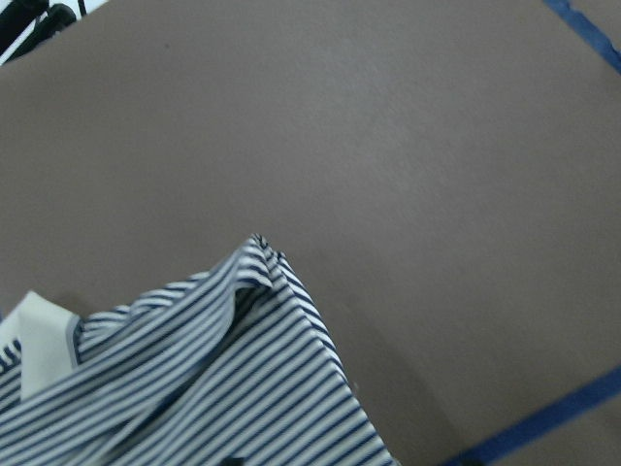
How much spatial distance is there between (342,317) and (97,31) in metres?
0.292

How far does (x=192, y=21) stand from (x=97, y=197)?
5.66 inches

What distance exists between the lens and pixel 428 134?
25.6 cm

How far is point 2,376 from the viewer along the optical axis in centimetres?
27.2

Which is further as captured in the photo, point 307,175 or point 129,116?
point 129,116

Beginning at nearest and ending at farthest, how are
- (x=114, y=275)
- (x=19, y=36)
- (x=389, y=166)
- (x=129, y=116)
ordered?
(x=389, y=166)
(x=114, y=275)
(x=129, y=116)
(x=19, y=36)

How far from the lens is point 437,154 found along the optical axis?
251 mm

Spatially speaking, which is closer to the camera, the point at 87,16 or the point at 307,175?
the point at 307,175

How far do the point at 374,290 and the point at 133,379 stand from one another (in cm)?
13.9

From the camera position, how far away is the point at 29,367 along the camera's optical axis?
264 millimetres

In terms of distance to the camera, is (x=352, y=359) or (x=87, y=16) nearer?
(x=352, y=359)

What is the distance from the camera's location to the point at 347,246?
0.248 m

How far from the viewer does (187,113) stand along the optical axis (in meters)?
0.301

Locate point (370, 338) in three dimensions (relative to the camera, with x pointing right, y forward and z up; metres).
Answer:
(0.030, 0.230, -0.055)

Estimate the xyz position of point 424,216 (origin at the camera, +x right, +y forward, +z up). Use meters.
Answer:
(0.061, 0.242, 0.008)

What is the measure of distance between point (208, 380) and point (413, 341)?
10.7 cm

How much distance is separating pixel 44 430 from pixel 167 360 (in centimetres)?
8.5

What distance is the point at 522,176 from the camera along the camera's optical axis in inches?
9.28

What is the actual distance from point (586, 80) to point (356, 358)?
0.194 meters

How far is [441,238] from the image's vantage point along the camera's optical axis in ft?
0.777

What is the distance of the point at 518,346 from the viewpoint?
8.39 inches

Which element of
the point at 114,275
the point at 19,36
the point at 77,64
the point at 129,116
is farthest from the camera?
the point at 19,36

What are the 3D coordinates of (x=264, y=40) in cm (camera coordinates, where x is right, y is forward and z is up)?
(-3.2, 30.4, 13.0)
